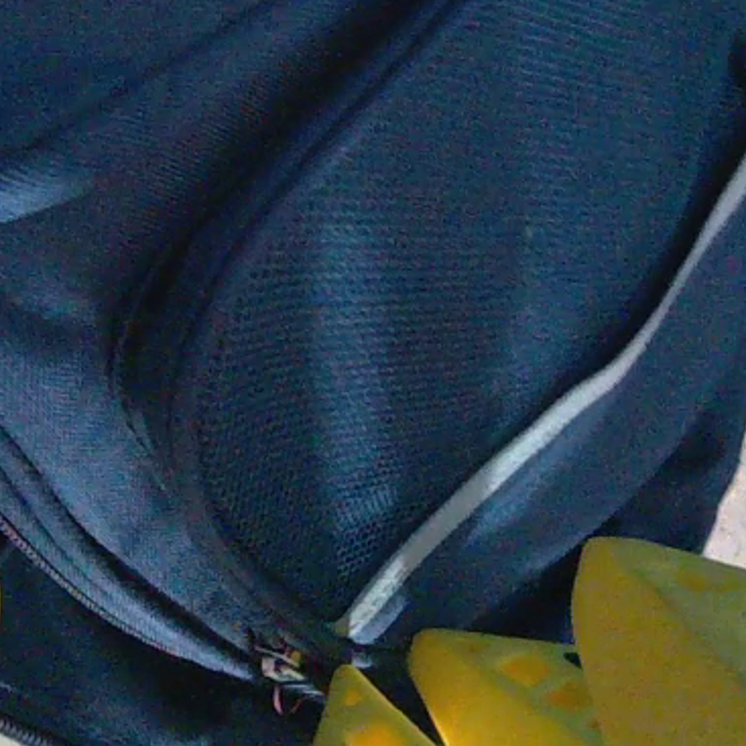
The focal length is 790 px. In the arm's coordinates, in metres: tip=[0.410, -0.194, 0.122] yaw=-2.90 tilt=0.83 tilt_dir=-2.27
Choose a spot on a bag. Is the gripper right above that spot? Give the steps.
Bag: pixel (436, 267)
Spot straight below the gripper: (98, 492)
Gap right in the image ≈ 0.056 m
Gap up in the image ≈ 0.037 m
Image right, in the arm's axes = (cos(yaw), sin(yaw)) = (cos(-2.90), sin(-2.90)) = (-0.971, -0.239)
Image up, in the arm's axes = (-sin(yaw), cos(yaw)) = (0.239, -0.971)
Move = gap right × image right + gap up × image up = 0.056 × (-0.971, -0.239) + 0.037 × (0.239, -0.971) = (-0.046, -0.049) m
Goal = tip + move = (0.410, -0.194) + (-0.046, -0.049) = (0.364, -0.243) m
Length of the move = √((-0.046)² + (-0.049)²) = 0.067 m
Lined up (within 0.02 m)? 0.067 ≥ 0.02, so no
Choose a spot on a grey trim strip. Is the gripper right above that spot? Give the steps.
Grey trim strip: pixel (598, 389)
Spot straight below the gripper: (98, 492)
Gap right in the image ≈ 0.122 m
Gap up in the image ≈ 0.007 m
Image right, in the arm's axes = (cos(yaw), sin(yaw)) = (cos(-2.90), sin(-2.90)) = (-0.971, -0.239)
Image up, in the arm's axes = (-sin(yaw), cos(yaw)) = (0.239, -0.971)
Move = gap right × image right + gap up × image up = 0.122 × (-0.971, -0.239) + 0.007 × (0.239, -0.971) = (-0.117, -0.036) m
Goal = tip + move = (0.410, -0.194) + (-0.117, -0.036) = (0.293, -0.230) m
Length of the move = √((-0.117)² + (-0.036)²) = 0.122 m
Lined up (within 0.02 m)? 0.122 ≥ 0.02, so no
